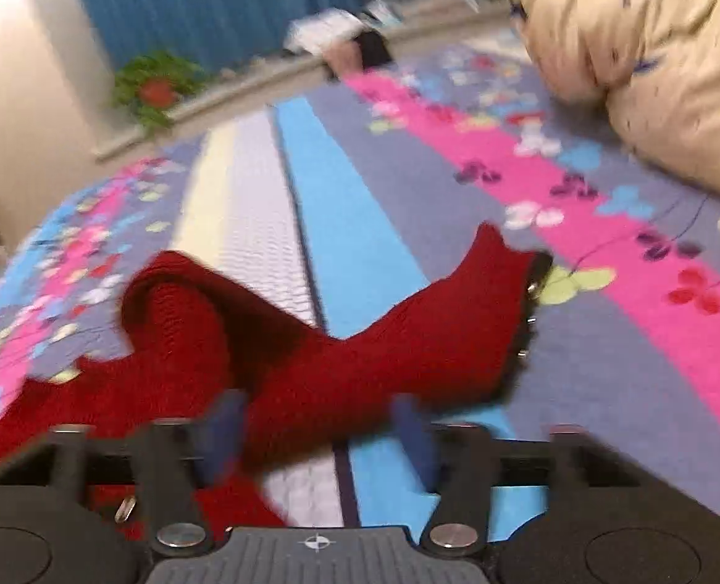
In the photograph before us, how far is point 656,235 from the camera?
37.0cm

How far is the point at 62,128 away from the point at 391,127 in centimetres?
153.0

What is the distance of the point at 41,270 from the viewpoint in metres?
0.807

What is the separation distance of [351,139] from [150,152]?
1.235 m

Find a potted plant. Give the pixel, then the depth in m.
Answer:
(156, 87), 1.728 m

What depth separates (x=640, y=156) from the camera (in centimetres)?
49.3

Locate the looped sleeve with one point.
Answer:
[181, 324]

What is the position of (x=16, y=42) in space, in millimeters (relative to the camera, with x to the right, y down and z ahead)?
(-1380, -1044, 1304)

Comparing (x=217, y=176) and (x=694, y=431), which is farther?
(x=217, y=176)

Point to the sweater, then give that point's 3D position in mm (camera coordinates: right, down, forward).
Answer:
[372, 337], at (9, 31, 320)

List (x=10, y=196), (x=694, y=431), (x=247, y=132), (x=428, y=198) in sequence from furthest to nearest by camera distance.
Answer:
(x=10, y=196) → (x=247, y=132) → (x=428, y=198) → (x=694, y=431)

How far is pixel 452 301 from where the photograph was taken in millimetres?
333

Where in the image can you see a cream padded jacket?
(693, 41)

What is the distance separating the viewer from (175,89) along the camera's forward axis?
5.850 ft

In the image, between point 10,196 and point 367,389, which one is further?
point 10,196

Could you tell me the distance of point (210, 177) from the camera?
34.42 inches

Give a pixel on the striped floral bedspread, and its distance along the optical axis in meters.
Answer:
(632, 275), 0.340 meters

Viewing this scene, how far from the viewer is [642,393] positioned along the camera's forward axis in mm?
252

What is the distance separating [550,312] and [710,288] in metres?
0.147

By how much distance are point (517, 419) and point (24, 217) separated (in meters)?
2.127

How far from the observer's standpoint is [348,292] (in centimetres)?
43.2

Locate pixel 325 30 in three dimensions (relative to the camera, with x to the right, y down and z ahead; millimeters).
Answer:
(-123, -1074, 1683)
